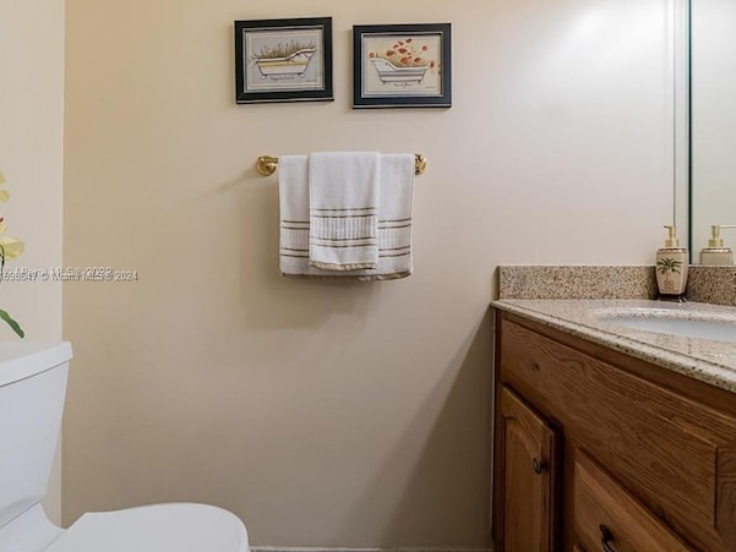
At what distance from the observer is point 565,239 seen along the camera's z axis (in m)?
1.21

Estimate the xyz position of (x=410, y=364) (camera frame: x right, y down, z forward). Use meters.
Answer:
(0.14, 0.29, 1.22)

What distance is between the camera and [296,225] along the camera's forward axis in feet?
3.82

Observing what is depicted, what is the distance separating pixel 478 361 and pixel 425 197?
56cm

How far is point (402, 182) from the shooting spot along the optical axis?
3.81ft

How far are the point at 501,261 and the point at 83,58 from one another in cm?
153

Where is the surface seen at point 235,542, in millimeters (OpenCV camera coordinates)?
(-266, 540, 766)

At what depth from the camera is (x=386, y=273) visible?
115 centimetres

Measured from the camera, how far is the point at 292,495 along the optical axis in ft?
4.06

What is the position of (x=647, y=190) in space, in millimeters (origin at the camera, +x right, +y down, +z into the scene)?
(898, -275, 1192)

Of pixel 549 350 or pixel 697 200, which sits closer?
pixel 549 350

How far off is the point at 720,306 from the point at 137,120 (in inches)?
72.3

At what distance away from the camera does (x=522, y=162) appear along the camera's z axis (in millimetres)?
1210

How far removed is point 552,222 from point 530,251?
0.12m

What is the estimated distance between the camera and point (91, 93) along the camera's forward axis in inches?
49.6

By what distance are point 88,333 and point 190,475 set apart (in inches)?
22.8

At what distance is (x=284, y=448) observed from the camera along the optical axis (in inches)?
48.7

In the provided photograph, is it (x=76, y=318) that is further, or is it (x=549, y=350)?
(x=76, y=318)

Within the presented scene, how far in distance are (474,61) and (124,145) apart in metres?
1.18

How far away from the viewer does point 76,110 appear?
126cm
